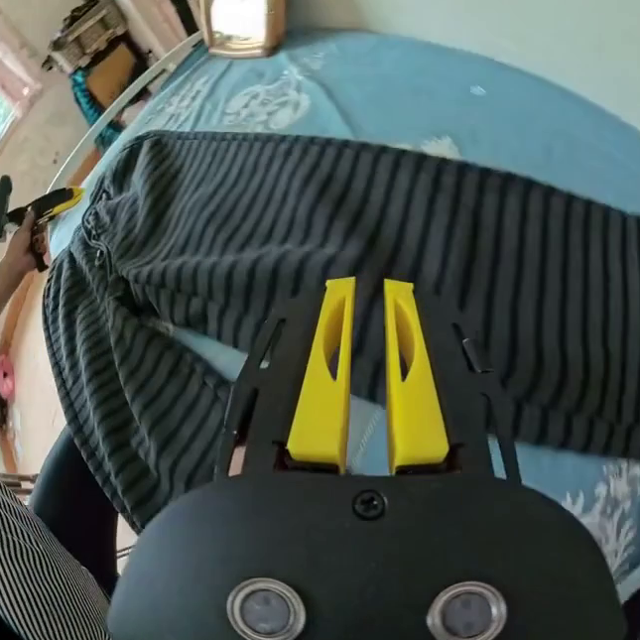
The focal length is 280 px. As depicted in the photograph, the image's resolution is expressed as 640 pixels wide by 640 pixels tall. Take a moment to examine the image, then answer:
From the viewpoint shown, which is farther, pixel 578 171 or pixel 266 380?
pixel 578 171

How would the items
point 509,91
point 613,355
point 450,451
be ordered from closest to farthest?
point 450,451 < point 613,355 < point 509,91

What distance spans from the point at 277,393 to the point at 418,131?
0.316 m

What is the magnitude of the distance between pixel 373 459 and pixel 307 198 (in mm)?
249

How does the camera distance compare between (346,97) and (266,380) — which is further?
(346,97)

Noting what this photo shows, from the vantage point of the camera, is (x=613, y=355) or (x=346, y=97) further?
(x=346, y=97)

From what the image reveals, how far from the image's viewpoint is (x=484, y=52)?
244 millimetres

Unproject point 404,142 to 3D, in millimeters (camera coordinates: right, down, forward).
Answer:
(88, -196, 258)

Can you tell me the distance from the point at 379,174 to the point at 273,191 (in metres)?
0.122

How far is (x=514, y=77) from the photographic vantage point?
223mm

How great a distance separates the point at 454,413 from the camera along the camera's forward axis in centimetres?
6.5

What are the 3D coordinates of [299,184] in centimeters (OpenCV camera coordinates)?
(-2.6, -14.3, 27.5)

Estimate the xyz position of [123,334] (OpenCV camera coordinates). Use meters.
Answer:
(-0.240, 0.023, 0.299)

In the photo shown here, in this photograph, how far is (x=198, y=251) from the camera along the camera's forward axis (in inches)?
11.84

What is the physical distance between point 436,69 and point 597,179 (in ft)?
0.873

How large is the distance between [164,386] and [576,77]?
2.136 feet

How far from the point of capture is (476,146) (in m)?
0.227

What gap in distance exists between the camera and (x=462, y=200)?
21.3 cm

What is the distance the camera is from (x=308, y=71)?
0.348 m

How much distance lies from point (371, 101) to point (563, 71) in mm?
292

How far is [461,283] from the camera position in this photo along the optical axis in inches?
7.90

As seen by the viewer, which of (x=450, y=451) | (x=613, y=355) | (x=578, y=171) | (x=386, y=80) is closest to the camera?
(x=450, y=451)

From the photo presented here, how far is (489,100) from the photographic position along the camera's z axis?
230 millimetres
